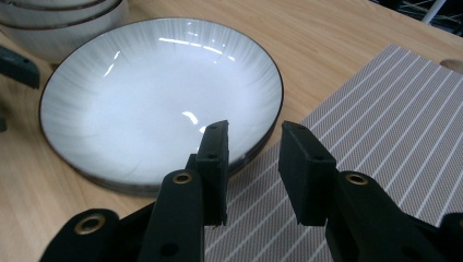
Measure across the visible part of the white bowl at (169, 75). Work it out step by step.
Physical size ≈ 17.7 cm
Edge pixels: (44, 130), (278, 74)
Apparent size = √((278 − 44)² + (130 − 74)²) = 241 px
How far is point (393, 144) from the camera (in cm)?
21.4
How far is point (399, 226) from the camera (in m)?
0.052
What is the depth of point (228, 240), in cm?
16.0
